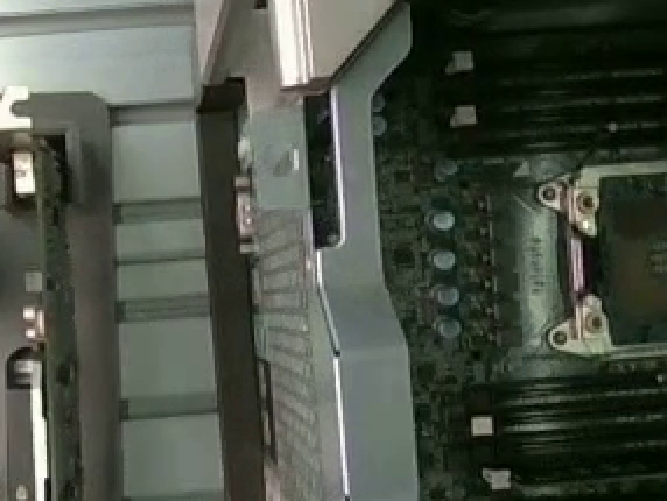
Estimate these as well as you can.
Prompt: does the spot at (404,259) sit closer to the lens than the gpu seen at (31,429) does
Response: No

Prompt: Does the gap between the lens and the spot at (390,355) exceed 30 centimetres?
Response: No

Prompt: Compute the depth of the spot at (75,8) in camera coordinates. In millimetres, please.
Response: That's 367 millimetres.

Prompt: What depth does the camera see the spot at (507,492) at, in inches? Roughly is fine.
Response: About 14 inches.

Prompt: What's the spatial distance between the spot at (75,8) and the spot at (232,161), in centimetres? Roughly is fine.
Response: It comes to 9 centimetres.

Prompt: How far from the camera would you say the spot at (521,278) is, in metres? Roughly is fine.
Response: Estimated at 0.37 metres.

